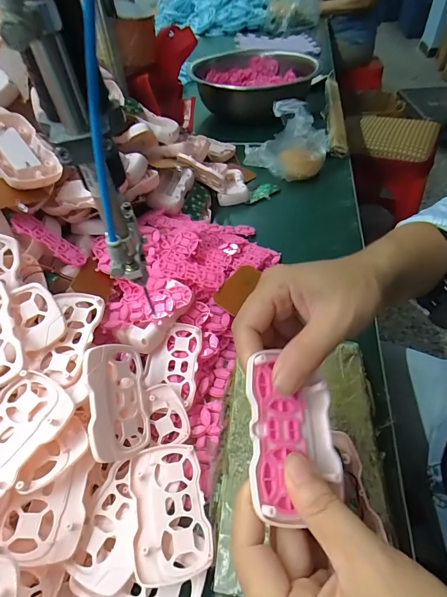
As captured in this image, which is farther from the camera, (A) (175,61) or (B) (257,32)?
(B) (257,32)

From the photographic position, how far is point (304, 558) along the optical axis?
0.16 m

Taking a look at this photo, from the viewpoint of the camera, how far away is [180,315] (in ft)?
1.19

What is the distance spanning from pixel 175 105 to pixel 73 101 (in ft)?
2.00

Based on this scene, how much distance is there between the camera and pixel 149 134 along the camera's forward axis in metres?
0.49

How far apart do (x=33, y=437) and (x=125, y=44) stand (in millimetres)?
593

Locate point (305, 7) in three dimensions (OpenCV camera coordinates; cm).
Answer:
(35.9, -126.8, 148.7)

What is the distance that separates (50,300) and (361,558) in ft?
0.89

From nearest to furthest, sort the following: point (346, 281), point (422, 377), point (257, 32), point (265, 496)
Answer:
point (265, 496)
point (346, 281)
point (422, 377)
point (257, 32)

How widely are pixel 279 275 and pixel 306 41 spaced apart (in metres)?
1.84

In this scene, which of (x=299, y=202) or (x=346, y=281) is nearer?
(x=346, y=281)

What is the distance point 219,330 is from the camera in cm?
36.4

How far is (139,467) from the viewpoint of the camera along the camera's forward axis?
10.62 inches

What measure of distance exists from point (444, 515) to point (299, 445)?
0.826 ft

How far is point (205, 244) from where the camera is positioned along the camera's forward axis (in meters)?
0.47

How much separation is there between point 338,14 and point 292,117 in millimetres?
1466

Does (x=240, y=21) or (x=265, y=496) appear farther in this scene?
(x=240, y=21)

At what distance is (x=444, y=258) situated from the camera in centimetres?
27.3

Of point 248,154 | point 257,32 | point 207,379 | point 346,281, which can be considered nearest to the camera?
point 346,281

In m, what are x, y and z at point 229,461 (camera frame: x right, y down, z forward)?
(0.005, 0.130, 0.272)

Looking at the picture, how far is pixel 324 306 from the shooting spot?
0.667 feet

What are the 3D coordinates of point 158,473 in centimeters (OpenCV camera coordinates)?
(-5.2, 13.8, 27.0)

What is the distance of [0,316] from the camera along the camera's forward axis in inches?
10.60
